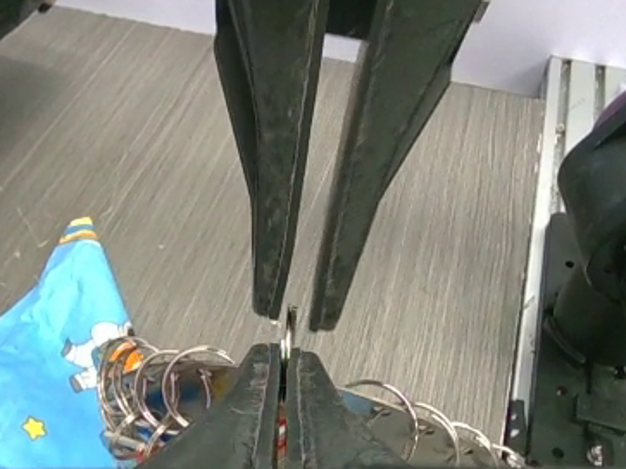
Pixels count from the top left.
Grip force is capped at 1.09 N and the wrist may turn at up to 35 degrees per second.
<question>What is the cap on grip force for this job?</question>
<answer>1.09 N</answer>
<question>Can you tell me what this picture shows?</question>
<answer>Dark gripper jaws reach in from the top and bottom around a metal ring, with more silvery rings and a bright blue patterned piece of material on a grey streaked surface.</answer>
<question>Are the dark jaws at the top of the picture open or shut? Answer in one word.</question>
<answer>Open</answer>
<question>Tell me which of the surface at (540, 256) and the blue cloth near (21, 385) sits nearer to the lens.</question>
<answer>blue cloth near (21, 385)</answer>
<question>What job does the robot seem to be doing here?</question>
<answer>It seems to be handling linked metal rings with its grippers.</answer>
